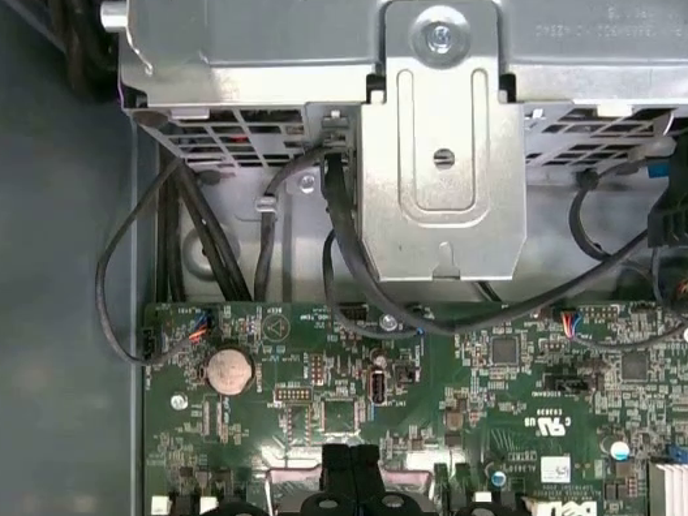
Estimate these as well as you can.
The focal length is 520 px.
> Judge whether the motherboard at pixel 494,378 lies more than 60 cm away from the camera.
No
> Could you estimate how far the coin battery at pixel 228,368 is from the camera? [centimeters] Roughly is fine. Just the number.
22
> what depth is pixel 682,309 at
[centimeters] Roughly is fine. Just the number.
23
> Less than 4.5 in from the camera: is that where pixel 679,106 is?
No
